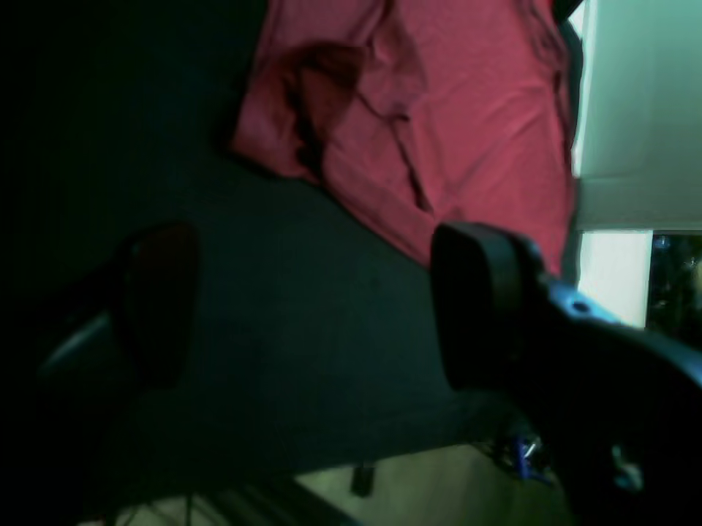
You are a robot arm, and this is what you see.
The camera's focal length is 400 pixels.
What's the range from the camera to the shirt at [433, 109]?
401mm

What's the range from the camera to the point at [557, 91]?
660mm

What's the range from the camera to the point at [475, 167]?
476mm

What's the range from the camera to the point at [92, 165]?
178mm

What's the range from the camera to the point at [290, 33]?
264mm

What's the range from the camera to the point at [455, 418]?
463mm

